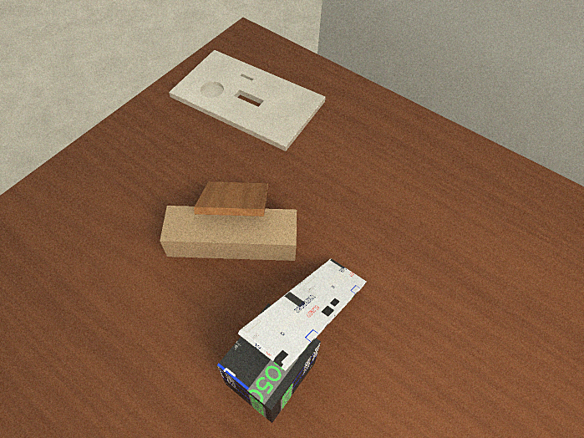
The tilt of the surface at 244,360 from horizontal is 0 degrees.
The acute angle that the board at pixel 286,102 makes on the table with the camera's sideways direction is 31 degrees.
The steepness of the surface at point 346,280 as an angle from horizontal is 36 degrees.
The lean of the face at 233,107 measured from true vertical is 90 degrees.
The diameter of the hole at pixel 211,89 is 3 cm.
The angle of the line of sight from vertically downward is 32 degrees.
